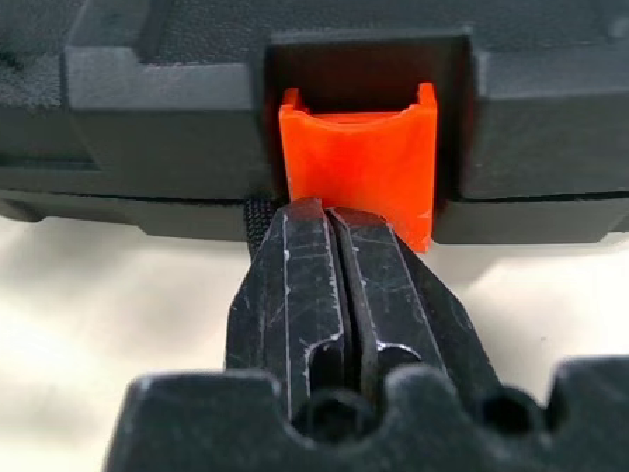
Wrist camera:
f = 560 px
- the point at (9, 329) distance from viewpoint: 0.135 m
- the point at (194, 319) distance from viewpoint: 0.137 m
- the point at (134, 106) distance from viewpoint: 0.095 m
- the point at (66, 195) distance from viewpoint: 0.121 m
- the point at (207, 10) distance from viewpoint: 0.100 m
